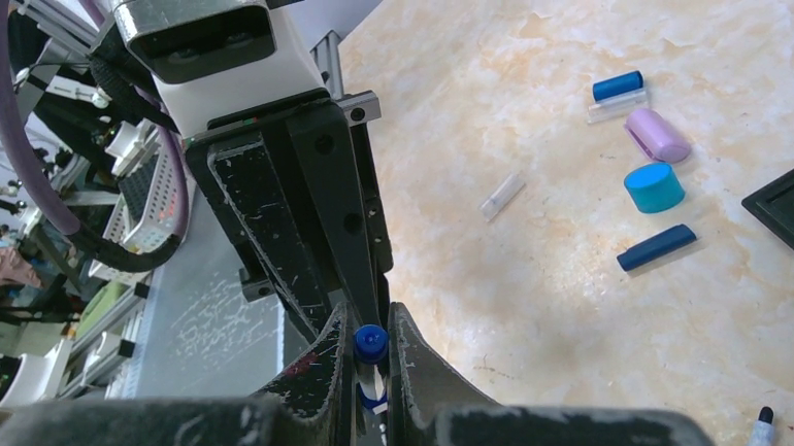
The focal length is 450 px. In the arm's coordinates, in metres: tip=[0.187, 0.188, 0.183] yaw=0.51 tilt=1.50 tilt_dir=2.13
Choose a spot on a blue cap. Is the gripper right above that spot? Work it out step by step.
Blue cap: pixel (653, 185)
Spot straight below the gripper: (568, 417)
Offset right in the picture ≈ 0.089 m
Offset up in the picture ≈ 0.108 m
Picture right, in the arm's axes = (cos(yaw), sin(yaw)) = (cos(0.51), sin(0.51)) = (0.873, 0.488)
Picture up, in the arm's axes = (-sin(yaw), cos(yaw)) = (-0.488, 0.873)
Move = offset right × picture right + offset up × picture up = 0.089 × (0.873, 0.488) + 0.108 × (-0.488, 0.873) = (0.025, 0.138) m
Goal = tip + move = (0.187, 0.188) + (0.025, 0.138) = (0.212, 0.326) m
Length of the move = √(0.025² + 0.138²) = 0.140 m
Lined up (within 0.02 m)? 0.140 ≥ 0.02, so no
